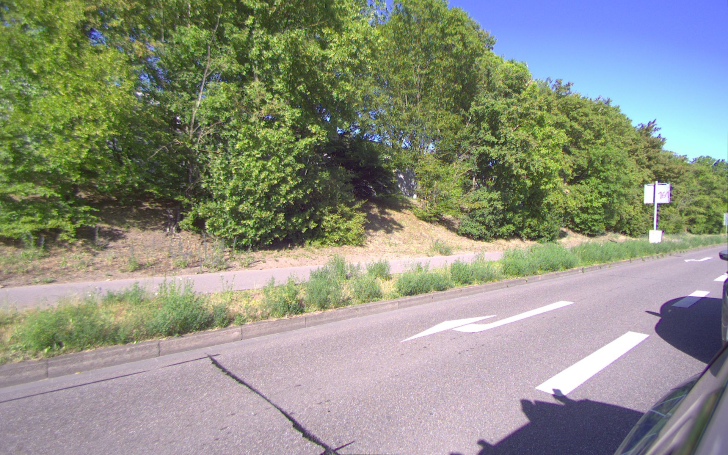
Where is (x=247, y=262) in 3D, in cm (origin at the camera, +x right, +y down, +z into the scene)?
(-285, 98, 962)

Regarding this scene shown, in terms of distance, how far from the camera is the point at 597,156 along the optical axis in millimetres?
25675

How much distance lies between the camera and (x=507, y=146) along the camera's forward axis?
16.3 meters

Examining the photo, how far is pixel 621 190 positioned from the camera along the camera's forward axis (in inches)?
1080

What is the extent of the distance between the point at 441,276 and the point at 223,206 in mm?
5837

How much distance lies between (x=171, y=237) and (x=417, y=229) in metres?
10.3

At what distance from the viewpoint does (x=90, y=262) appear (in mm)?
8027

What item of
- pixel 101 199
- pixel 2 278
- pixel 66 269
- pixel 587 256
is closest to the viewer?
pixel 2 278

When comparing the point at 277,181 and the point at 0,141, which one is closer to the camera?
the point at 0,141

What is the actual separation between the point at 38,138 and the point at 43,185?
3.91 ft

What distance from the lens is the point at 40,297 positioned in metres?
5.89

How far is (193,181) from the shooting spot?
1063cm

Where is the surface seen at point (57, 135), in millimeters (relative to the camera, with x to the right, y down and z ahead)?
(-6370, -1782, 7939)

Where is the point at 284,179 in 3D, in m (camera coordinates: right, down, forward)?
(-2.09, -1.17, 10.60)

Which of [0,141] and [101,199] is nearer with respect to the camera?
[0,141]

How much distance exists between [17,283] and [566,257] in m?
13.9

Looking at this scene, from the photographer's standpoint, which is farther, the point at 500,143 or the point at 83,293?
the point at 500,143

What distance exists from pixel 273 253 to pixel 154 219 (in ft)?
11.3

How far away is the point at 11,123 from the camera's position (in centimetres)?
809

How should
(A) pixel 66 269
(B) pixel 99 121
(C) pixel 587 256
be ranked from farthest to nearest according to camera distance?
(C) pixel 587 256 > (B) pixel 99 121 > (A) pixel 66 269

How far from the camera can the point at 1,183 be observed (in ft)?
26.6

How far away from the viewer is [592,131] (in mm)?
27099

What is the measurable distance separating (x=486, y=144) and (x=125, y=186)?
14.1 meters
